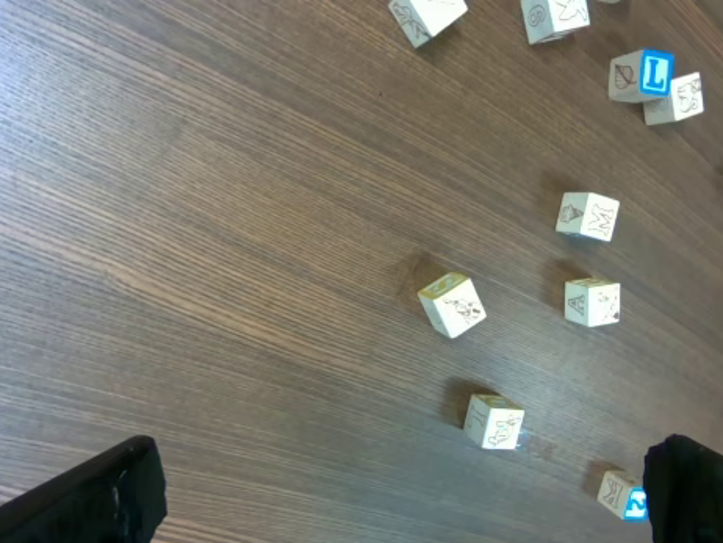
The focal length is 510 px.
From fingertips to the pale cube, what's the distance? (Unit: cm) About 27.4 cm.
